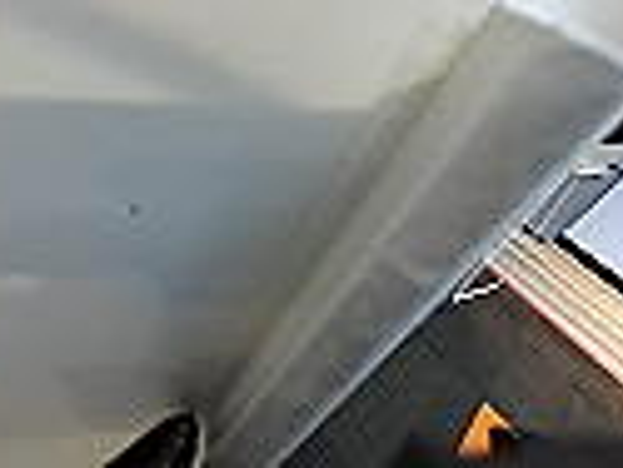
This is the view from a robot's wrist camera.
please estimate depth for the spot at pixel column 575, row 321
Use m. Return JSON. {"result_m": 2.593}
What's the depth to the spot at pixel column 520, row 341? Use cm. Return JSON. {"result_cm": 221.5}
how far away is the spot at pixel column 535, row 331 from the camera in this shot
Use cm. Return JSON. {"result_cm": 235.2}
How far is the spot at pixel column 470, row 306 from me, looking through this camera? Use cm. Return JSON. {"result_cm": 224.7}
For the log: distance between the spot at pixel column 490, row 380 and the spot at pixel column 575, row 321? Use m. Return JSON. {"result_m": 1.034}
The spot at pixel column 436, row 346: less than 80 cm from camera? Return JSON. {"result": false}
